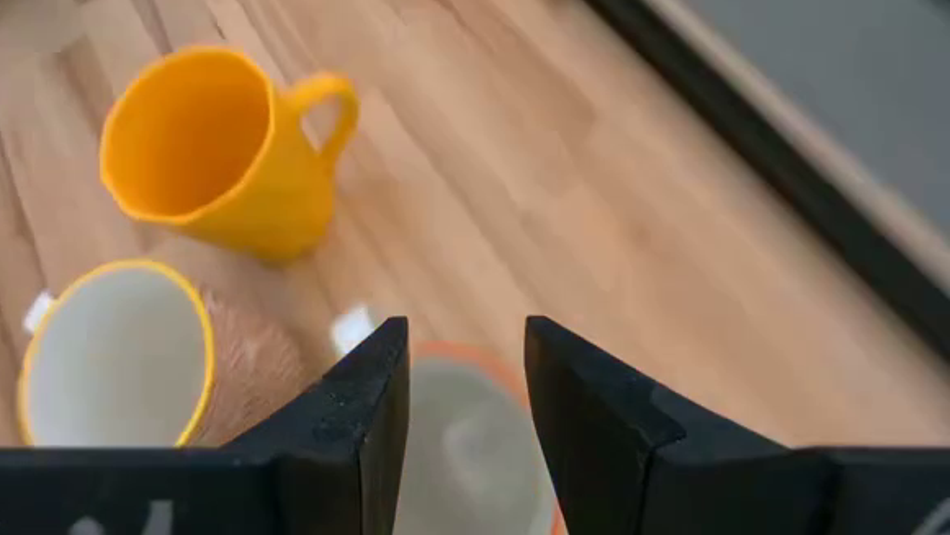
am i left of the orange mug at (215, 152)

no

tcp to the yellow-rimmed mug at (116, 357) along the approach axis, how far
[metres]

Looks like 0.090 m.

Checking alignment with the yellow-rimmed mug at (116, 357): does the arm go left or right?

Left, I think.

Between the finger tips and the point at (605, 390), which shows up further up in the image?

In the image, the finger tips appear further up.

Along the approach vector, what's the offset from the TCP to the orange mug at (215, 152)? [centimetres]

Around 20.8 cm forward.

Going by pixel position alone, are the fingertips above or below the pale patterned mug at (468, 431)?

In the image, the fingertips are above the pale patterned mug at (468, 431).

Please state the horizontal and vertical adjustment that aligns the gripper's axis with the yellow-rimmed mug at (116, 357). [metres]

Go 0.136 m left and 0.063 m down.

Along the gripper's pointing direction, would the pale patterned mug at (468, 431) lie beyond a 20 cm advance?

no

